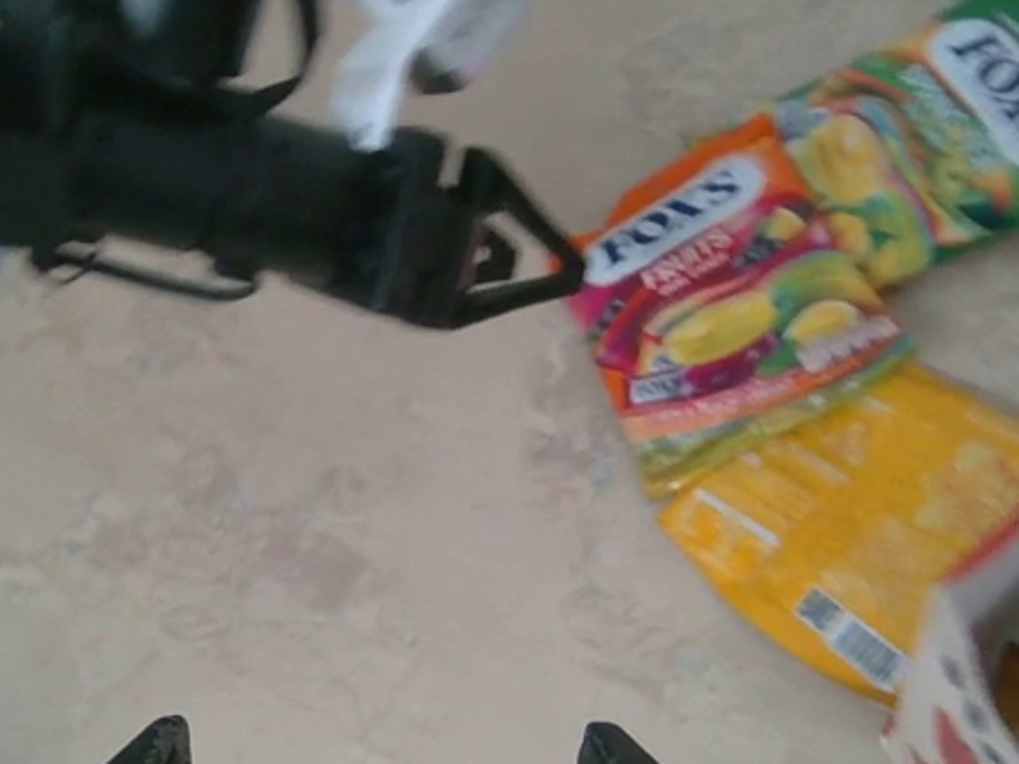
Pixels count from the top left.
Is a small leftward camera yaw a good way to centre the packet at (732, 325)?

no

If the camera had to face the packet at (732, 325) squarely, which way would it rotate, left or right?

right

